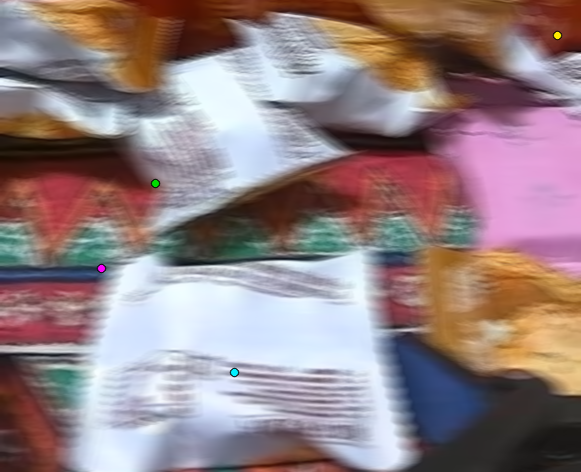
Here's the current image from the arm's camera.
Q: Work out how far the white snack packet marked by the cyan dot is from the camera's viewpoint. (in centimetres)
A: 13.5 centimeters.
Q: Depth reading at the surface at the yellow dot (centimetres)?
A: 24.3 centimeters.
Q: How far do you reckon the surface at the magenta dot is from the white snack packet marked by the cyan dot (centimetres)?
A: 5.7 centimeters.
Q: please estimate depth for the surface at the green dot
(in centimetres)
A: 18.3 centimeters.
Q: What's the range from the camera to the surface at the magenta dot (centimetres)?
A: 16.9 centimeters.
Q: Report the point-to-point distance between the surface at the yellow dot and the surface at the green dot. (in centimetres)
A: 18.4 centimeters.
